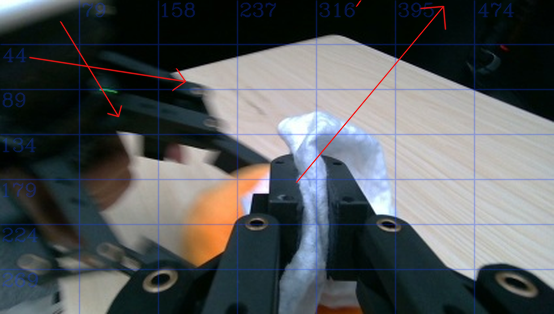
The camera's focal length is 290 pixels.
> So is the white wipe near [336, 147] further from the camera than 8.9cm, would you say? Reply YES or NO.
YES
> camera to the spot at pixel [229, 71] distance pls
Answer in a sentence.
In this image, the depth of the spot at pixel [229, 71] is roughly 50.8cm.
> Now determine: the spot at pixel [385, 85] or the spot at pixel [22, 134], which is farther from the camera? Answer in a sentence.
In terms of distance to the camera, between the spot at pixel [385, 85] and the spot at pixel [22, 134] the larger belongs to the spot at pixel [385, 85].
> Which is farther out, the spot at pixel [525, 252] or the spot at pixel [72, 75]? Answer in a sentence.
Out of the spot at pixel [525, 252] and the spot at pixel [72, 75], the one further from the camera is the spot at pixel [525, 252].
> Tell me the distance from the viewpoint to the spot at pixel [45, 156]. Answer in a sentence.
The spot at pixel [45, 156] is at a depth of 11.5cm.
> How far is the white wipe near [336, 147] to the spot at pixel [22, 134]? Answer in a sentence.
The straight-line distance between the white wipe near [336, 147] and the spot at pixel [22, 134] is 12.5cm.
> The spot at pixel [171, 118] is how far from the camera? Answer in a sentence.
The distance from the camera to the spot at pixel [171, 118] comes out to 14.1cm.
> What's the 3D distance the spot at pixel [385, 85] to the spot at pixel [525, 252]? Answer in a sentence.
The Euclidean distance from the spot at pixel [385, 85] to the spot at pixel [525, 252] measures 31.2cm.
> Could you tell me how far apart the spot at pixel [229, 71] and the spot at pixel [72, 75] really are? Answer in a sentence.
The Euclidean distance from the spot at pixel [229, 71] to the spot at pixel [72, 75] measures 40.2cm.
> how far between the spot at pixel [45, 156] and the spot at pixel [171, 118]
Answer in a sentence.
From the spot at pixel [45, 156] to the spot at pixel [171, 118] it is 5.3cm.
